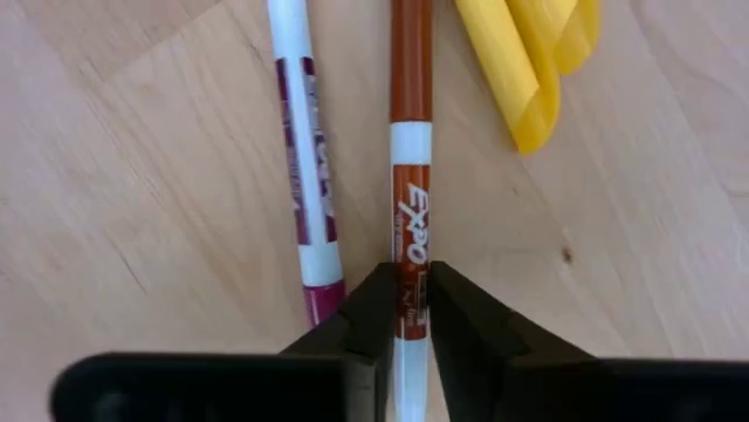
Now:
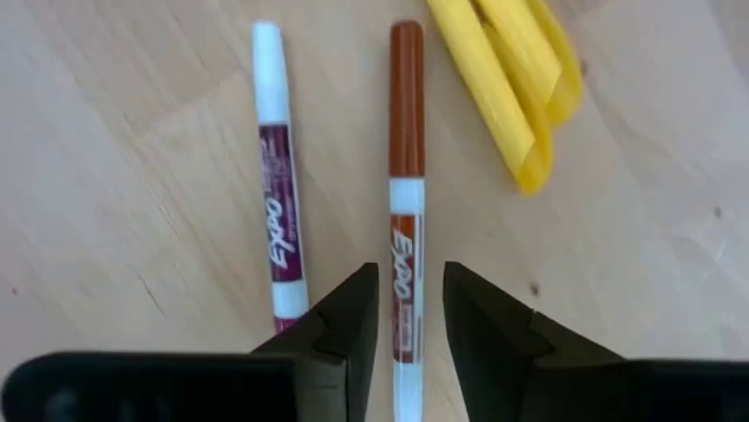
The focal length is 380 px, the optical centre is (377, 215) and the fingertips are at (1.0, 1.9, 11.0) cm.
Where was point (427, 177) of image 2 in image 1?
[435, 122]
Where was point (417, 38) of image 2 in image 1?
out of view
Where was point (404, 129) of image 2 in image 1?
[410, 64]
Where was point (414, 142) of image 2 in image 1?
[419, 80]
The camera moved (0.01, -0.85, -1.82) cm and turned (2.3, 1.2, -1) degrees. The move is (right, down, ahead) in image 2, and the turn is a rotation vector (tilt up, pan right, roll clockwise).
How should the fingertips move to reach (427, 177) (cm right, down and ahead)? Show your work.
In image 1: (435, 122)
Lens distortion: small
Corrected for the turn = (435, 122) rotated by (-2.3, -1.2, 1) degrees = (428, 139)
Parallax in y = 139 - 177 = -38 px
Pixels from centre = 139 - 215 = -76 px
Depth = (focal length × move down - pixels from centre × move ahead) / parallax = (380 × (-0.85) - (-76) × (-1.82)) / (-38) = (-323 - 138.32) / (-38) = -461.32 / (-38) = 12.1 cm
Right of the camera = (x - centre x) × depth / focal length = (427 - 377) × 12.1 / 380 = 1.6 cm
Down from the camera = (y - centre y) × depth / focal length = (177 - 215) × 12.1 / 380 = -1.2 cm
Offset = (right, down, depth) - fingertips = (1.6, -1.2, 12.1) - (1.0, 1.9, 11.0) = (0.6, -3.1, 1.1) cm
Is that point where the fingertips would close? no
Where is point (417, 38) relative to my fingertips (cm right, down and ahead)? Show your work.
In image 1: out of view, so can't triangulate
Depth by eye ≈ 11.3 cm
Right of the camera = (x - centre x) × depth / focal length = (417 - 377) × 11.3 / 380 = 1.2 cm
Down from the camera = (y - centre y) × depth / focal length = (38 - 215) × 11.3 / 380 = -5.3 cm
Offset = (right, down, depth) - fingertips = (1.2, -5.3, 11.3) - (1.0, 1.9, 11.0) = (0.2, -7.2, 0.3) cm
Is that point where the fingertips would close? no
